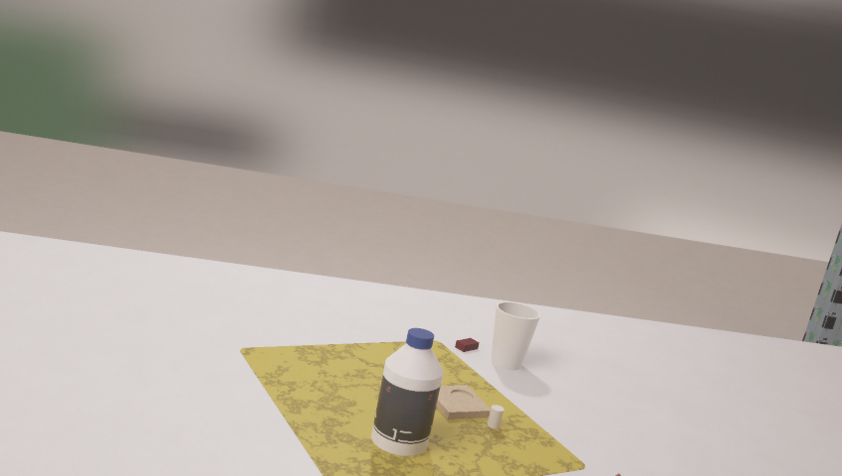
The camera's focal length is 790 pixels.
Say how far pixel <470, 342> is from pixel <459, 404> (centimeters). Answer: ~22 centimetres
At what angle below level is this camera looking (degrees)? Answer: ~15 degrees
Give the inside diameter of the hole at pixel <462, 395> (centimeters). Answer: ~3 centimetres
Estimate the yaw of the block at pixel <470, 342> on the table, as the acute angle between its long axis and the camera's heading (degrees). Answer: ~44 degrees
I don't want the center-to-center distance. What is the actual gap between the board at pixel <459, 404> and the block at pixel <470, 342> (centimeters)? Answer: ~14 centimetres
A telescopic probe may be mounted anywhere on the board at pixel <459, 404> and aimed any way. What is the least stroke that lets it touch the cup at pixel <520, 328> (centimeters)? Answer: ~12 centimetres
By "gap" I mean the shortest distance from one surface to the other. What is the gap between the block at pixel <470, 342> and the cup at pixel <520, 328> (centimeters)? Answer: ~3 centimetres
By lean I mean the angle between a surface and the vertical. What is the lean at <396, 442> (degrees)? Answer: ~1 degree
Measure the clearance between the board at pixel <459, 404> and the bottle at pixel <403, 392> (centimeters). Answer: ~6 centimetres
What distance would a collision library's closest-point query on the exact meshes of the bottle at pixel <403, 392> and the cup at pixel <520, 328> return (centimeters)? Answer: ~26 centimetres
